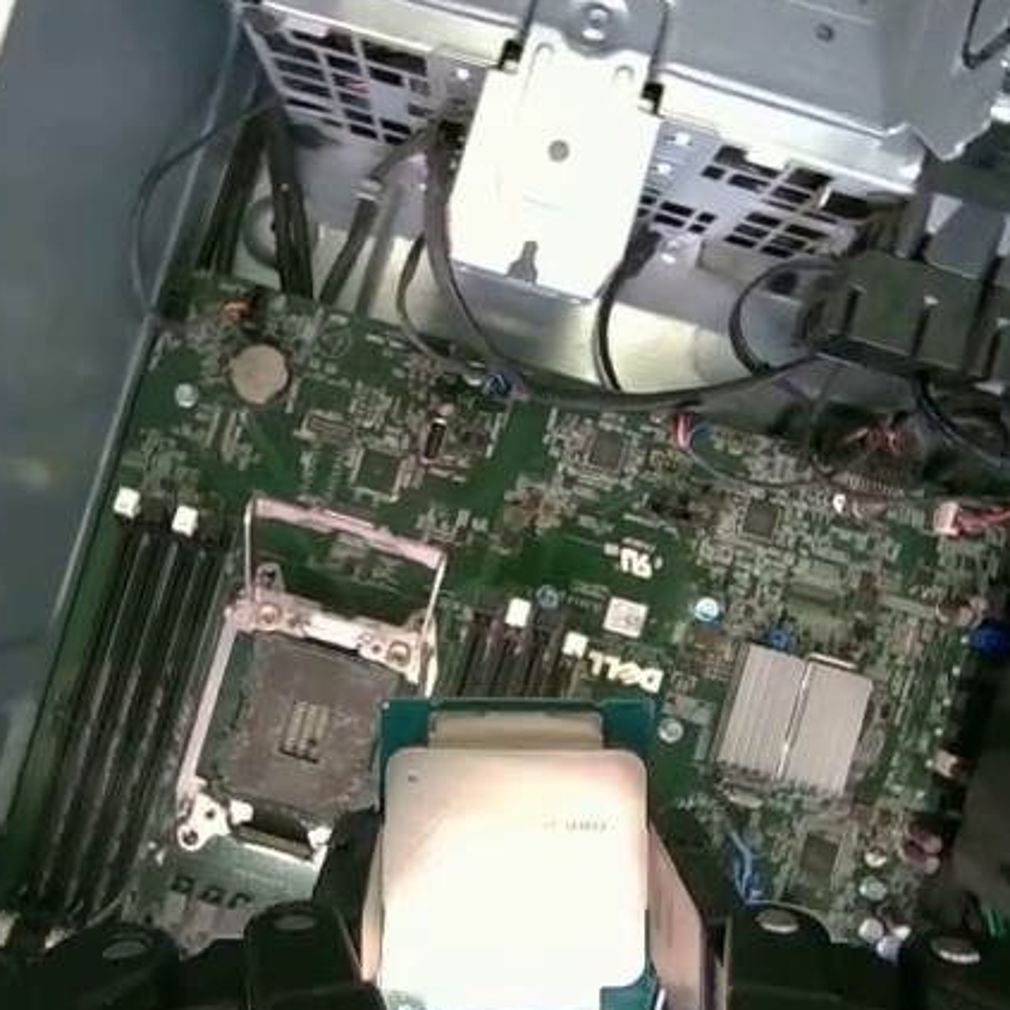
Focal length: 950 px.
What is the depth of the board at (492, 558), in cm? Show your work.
Actual size ≈ 30.4 cm
Edges: (131, 409), (937, 742)
Size in pixels = sqrt((937 - 131)^2 + (742 - 409)^2) = 872 px
Depth = focal length * actual size / size in pixels = 950 * 30.4 / 872 = 33.1 cm
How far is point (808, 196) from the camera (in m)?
0.277
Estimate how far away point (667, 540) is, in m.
0.329
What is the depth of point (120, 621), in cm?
32.8
